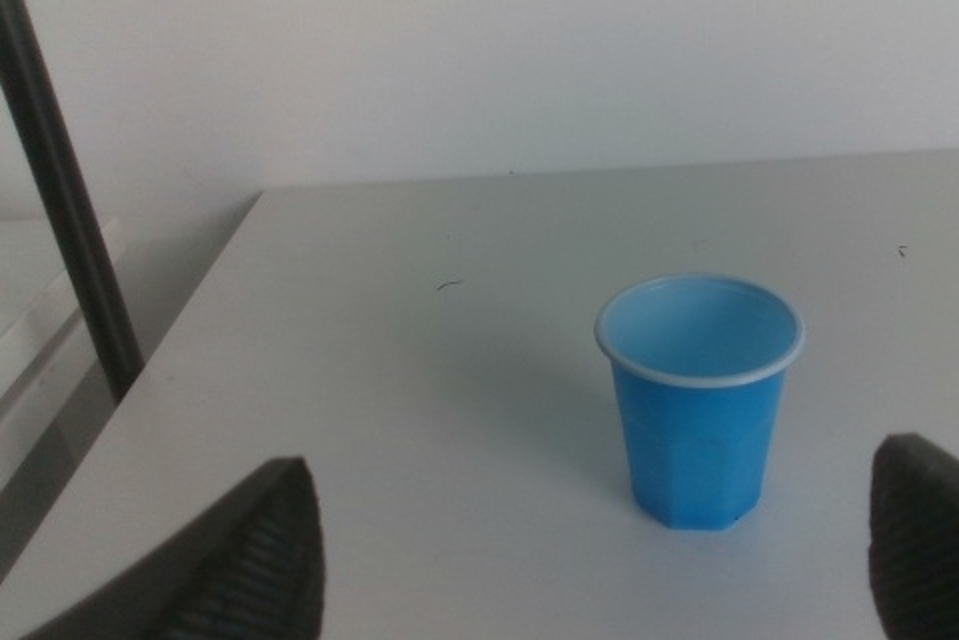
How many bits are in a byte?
Eight bits
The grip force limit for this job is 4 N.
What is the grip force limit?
4 N
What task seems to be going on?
The gripper seems to be about to pick up a cup.
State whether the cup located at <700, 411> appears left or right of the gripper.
right
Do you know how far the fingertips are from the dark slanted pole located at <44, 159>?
38.4 cm
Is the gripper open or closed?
The gripper is open.
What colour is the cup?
Blue, with a paler rim
